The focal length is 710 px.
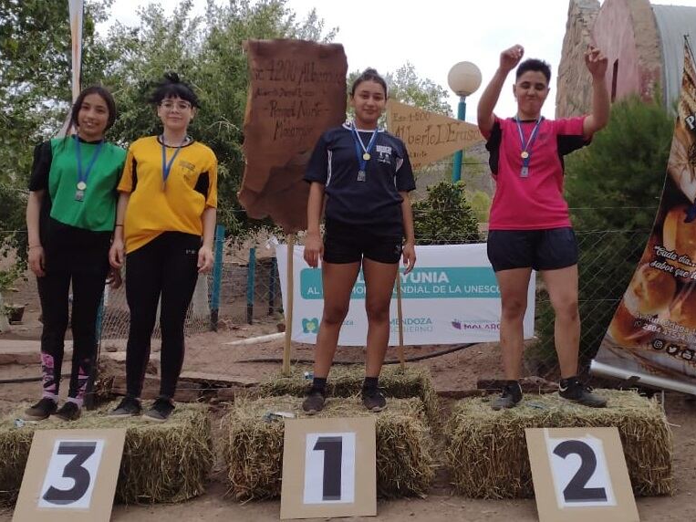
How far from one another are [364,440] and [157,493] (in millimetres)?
933

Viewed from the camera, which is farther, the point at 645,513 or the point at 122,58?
the point at 122,58

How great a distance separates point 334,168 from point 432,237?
12.9ft

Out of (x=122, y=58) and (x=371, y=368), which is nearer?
(x=371, y=368)

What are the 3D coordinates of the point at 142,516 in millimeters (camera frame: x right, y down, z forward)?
(-856, 1063, 2962)

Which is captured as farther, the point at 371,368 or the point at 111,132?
the point at 111,132

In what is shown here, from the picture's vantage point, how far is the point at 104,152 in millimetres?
3385

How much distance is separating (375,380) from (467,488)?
2.10ft

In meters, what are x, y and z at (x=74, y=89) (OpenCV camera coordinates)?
(-1.46, -0.91, 3.79)

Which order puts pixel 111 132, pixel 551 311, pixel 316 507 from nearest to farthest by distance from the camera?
pixel 316 507 < pixel 551 311 < pixel 111 132

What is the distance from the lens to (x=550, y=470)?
2888mm

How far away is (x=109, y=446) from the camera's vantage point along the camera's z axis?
2.98m

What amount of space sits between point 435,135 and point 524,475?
4148 millimetres

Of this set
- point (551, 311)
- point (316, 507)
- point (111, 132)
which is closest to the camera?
point (316, 507)

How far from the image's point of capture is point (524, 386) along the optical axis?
433 centimetres

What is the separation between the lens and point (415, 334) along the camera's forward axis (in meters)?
5.92

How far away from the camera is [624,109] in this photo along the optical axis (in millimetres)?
4995

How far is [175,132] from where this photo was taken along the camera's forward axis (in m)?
3.36

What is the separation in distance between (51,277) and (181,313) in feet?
2.06

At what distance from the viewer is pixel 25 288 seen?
1815cm

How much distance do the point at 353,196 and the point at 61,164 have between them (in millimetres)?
1368

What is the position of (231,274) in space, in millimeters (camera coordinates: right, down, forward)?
(-1773, 201, 10779)

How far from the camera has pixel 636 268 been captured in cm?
448
